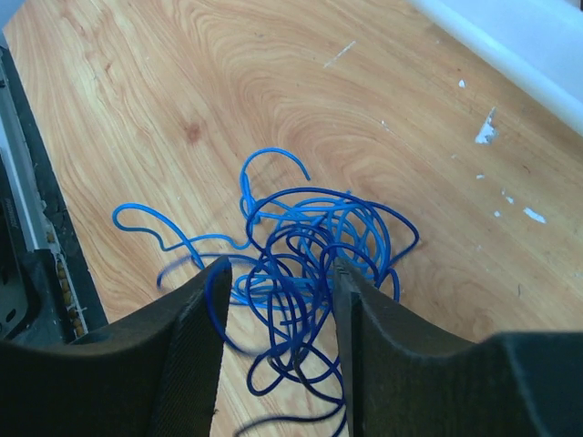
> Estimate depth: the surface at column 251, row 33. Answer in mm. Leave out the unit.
257
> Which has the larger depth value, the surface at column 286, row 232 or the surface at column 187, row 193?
surface at column 187, row 193
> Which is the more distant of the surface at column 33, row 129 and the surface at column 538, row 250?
surface at column 33, row 129
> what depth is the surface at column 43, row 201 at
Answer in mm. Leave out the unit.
329
